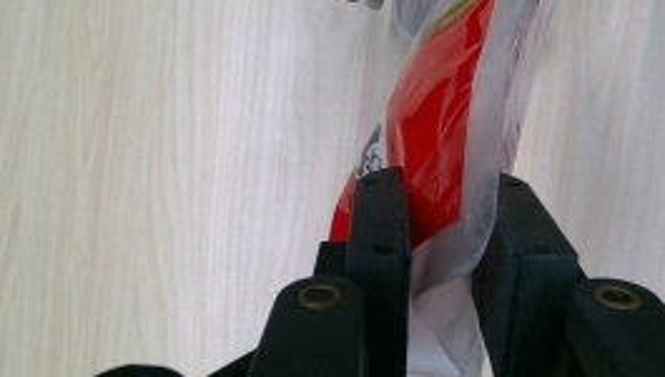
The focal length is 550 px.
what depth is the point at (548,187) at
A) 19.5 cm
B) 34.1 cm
B) 34.1 cm
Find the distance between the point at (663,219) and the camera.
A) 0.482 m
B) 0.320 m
B) 0.320 m
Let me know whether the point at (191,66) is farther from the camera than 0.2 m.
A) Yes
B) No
A) Yes
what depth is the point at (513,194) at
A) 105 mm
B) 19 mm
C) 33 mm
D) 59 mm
A) 105 mm
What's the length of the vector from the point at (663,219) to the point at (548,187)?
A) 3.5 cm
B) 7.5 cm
B) 7.5 cm
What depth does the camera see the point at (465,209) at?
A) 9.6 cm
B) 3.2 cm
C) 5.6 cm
A) 9.6 cm
